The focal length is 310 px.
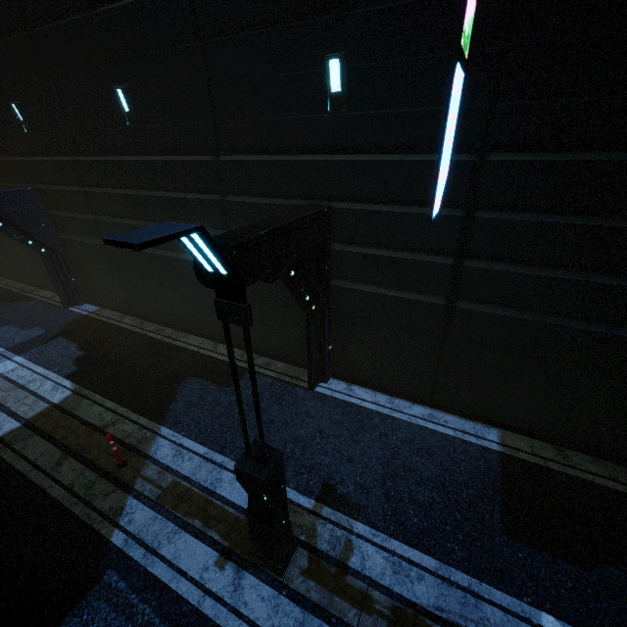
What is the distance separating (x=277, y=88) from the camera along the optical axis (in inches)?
261

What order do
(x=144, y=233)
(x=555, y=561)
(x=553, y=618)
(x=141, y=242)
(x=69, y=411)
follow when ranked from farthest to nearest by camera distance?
1. (x=69, y=411)
2. (x=555, y=561)
3. (x=553, y=618)
4. (x=144, y=233)
5. (x=141, y=242)

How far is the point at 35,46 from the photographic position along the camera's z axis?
8953 mm

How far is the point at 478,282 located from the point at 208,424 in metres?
7.06

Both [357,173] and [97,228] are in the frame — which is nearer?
[357,173]

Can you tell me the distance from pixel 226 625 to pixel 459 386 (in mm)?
6446

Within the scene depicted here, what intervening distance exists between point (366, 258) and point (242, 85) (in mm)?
4696

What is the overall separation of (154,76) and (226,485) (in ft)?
32.1

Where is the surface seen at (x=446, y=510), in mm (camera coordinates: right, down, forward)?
(2511, 3734, 5930)

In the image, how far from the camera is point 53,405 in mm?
8641

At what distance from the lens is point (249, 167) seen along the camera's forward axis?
749cm

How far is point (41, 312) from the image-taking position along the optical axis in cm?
1356

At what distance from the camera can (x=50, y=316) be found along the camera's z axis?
13.1m

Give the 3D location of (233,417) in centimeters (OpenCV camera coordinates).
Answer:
(-205, 268, 806)

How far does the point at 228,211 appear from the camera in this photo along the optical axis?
8328 mm

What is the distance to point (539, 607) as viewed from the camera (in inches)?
184

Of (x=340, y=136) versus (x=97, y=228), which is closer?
(x=340, y=136)

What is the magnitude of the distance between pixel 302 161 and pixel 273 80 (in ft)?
5.54

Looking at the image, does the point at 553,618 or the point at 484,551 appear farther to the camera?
the point at 484,551

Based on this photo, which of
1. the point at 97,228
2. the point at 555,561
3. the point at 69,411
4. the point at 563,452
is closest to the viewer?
the point at 555,561

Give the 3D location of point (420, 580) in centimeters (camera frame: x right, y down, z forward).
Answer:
(171, 426, 500)

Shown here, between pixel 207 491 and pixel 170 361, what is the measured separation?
199 inches

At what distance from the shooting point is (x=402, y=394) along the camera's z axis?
8.68 meters
